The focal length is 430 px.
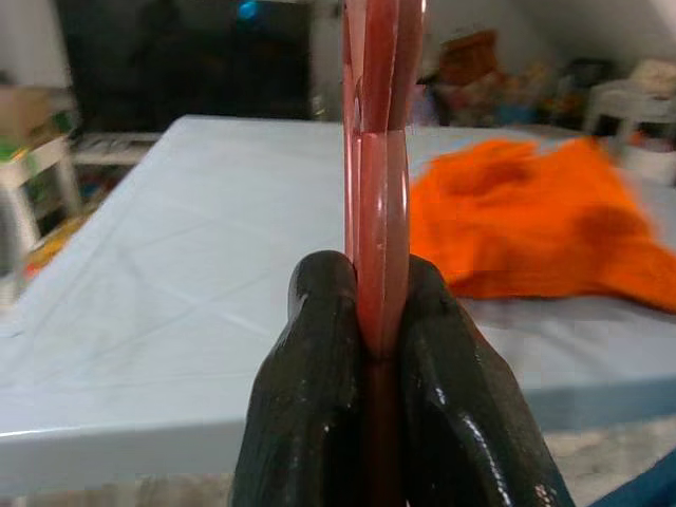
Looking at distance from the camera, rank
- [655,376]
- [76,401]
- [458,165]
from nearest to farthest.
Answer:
1. [76,401]
2. [655,376]
3. [458,165]

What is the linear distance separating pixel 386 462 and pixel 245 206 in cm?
42.9

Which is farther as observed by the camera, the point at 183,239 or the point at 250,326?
the point at 183,239

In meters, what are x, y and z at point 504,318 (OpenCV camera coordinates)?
(0.118, 0.048, 0.313)

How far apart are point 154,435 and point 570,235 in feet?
1.008

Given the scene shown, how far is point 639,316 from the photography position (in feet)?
1.085

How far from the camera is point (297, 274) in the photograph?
0.088 m

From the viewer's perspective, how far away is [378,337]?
69 mm

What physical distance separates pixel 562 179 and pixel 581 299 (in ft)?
0.322

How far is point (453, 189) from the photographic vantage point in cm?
34.3

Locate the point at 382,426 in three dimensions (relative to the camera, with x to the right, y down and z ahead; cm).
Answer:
(0.6, 2.7, 6.8)

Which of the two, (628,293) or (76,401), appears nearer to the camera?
(76,401)

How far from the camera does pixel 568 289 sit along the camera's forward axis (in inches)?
13.09

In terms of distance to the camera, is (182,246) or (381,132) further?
(182,246)

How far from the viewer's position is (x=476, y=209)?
333mm

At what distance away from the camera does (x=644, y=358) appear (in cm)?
29.3

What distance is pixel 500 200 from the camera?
1.106 ft

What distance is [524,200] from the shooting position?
13.18 inches

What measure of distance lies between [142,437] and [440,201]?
0.838 ft

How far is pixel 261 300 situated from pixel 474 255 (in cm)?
15.7

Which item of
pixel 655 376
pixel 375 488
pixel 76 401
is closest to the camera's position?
pixel 375 488

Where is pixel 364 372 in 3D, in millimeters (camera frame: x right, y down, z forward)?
(4, 19, 69)

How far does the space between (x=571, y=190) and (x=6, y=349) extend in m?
0.404
